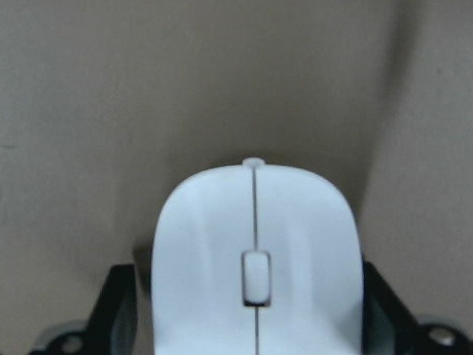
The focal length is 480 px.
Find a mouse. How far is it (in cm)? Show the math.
Location: (258, 260)
Edges: (152, 258), (361, 258)
Apparent size = 361 − 152 = 209 px
True size ≈ 5.4 cm
Distance from the camera = focal length × true size / apparent size = 480 × 5.4 / 209 = 12.4 cm
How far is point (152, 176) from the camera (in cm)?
14.0
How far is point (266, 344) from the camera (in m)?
0.124
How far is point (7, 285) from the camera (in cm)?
15.7
